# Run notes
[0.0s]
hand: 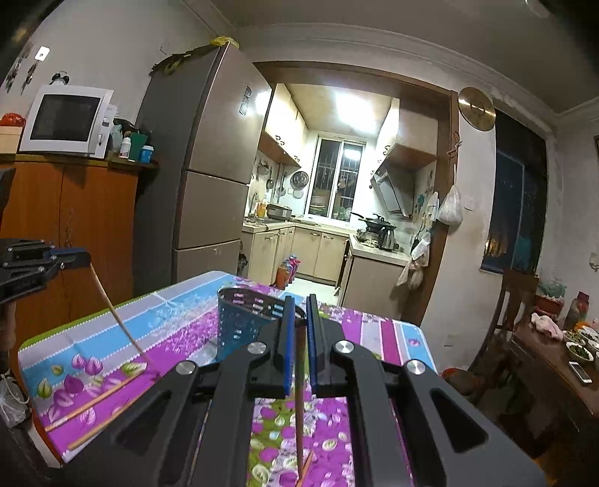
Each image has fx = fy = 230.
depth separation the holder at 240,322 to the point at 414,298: 3.9 ft
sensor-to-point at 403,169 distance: 7.0 ft
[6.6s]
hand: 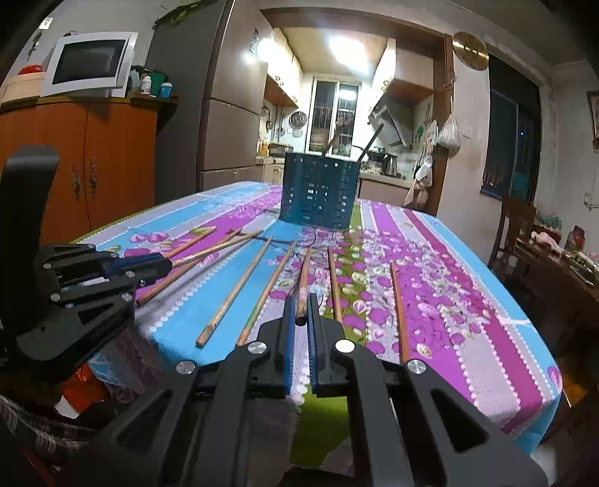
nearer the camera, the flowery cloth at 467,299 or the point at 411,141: The flowery cloth at 467,299
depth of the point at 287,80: 7.6 ft
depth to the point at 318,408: 0.4 ft
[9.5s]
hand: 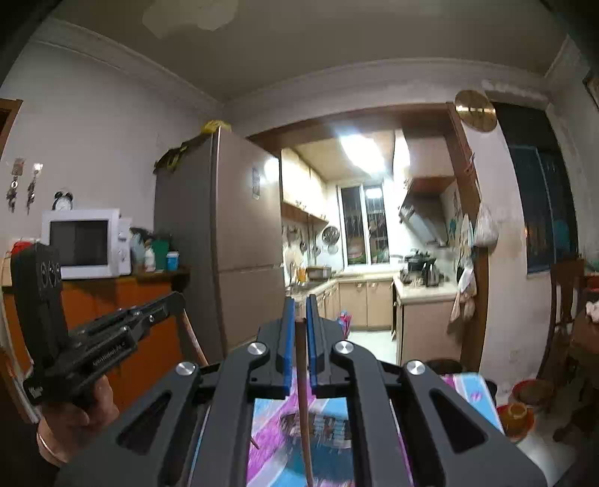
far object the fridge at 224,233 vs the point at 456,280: The point at 456,280
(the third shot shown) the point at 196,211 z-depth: 3.3 ft
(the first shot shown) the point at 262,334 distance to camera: 0.3 ft
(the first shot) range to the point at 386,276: 5.5 ft
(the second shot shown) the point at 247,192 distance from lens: 2.3 ft
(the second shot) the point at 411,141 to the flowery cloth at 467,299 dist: 7.7 ft
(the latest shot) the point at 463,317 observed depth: 4.0 ft
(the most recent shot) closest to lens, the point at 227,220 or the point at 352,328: The point at 227,220
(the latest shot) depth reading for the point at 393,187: 11.0 ft
